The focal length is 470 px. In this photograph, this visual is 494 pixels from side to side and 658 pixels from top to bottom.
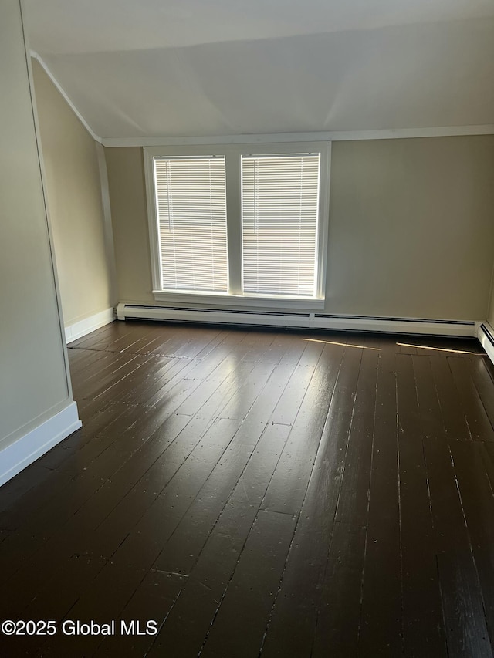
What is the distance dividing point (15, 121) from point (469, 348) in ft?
11.9

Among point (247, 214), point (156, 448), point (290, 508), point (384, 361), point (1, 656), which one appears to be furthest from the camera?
point (247, 214)

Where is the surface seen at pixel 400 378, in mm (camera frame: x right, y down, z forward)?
(1098, 354, 3396)

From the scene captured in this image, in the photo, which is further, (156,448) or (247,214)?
(247,214)

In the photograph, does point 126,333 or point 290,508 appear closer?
point 290,508

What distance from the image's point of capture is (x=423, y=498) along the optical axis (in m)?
2.10

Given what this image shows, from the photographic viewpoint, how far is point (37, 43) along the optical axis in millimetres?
3439

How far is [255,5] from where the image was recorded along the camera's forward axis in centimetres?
282

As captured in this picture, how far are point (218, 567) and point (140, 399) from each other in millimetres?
1557

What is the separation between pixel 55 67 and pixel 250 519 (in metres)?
3.68

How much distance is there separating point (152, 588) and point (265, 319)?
319 cm

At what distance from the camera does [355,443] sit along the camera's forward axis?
256 centimetres

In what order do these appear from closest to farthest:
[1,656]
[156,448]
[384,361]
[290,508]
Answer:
[1,656] < [290,508] < [156,448] < [384,361]

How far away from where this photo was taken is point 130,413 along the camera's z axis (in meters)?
2.92

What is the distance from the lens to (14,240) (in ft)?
7.28

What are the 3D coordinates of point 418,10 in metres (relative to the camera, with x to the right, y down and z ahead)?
(1.02, -1.90, 2.82)

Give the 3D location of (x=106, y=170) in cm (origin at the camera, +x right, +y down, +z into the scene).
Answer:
(-138, -155, 466)

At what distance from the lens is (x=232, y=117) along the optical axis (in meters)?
4.06

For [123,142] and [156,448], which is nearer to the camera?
[156,448]

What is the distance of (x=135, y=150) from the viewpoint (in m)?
4.56

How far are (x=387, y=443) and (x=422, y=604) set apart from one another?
1.05m

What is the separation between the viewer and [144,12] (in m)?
2.96

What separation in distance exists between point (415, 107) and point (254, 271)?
76.1 inches
